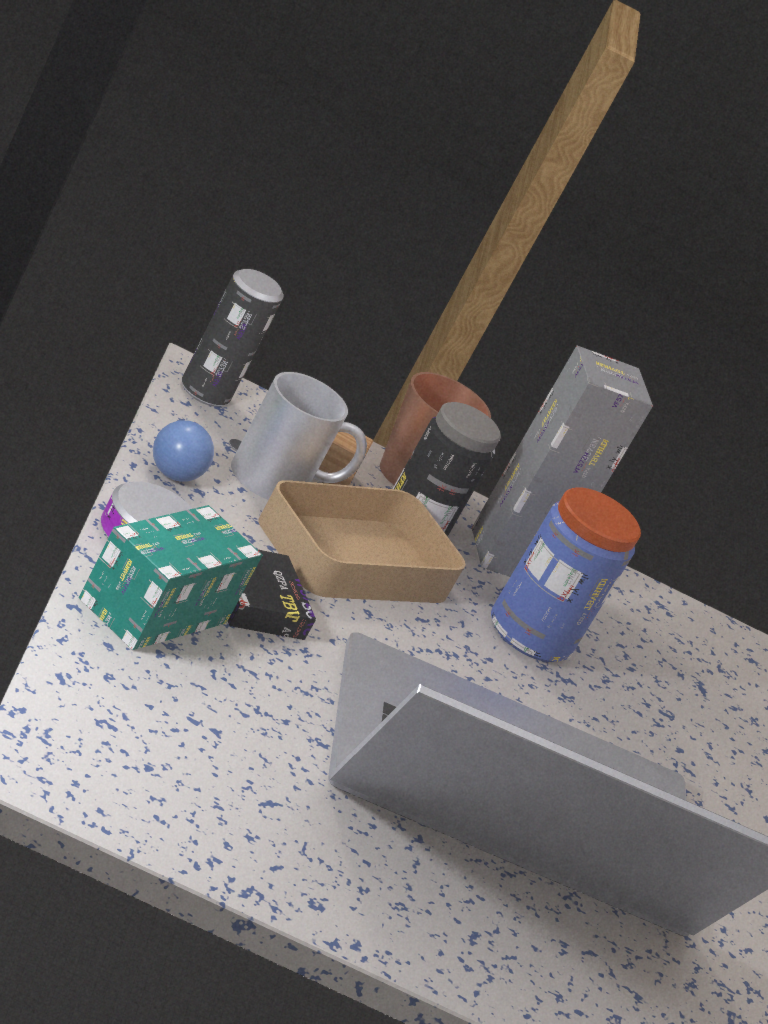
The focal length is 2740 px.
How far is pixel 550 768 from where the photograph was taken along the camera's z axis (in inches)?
83.41

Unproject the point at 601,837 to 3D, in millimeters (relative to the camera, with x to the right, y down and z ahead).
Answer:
(174, 261, 2197)

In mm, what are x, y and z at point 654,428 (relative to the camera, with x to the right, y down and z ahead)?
(521, -161, 5282)

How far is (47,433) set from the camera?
4239 mm

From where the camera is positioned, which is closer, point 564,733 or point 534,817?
point 534,817

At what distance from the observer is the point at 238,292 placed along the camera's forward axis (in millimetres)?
2634

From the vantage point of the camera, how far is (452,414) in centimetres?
262.9

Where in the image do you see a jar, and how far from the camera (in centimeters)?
(565, 575), 252.8 centimeters

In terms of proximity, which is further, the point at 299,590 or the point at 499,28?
the point at 499,28

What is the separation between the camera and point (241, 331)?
2.647m

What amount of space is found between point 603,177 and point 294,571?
344.4 centimetres

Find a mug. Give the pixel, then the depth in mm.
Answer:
(294, 436), 2561 mm

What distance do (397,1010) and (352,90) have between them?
3.943m

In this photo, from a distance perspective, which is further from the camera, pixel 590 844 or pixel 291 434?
pixel 291 434

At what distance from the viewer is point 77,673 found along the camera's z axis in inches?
87.61

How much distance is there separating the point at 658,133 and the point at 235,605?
351.5 cm

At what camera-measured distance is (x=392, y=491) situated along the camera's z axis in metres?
2.634

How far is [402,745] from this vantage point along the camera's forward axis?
2.159m

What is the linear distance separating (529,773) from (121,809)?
31.7 centimetres
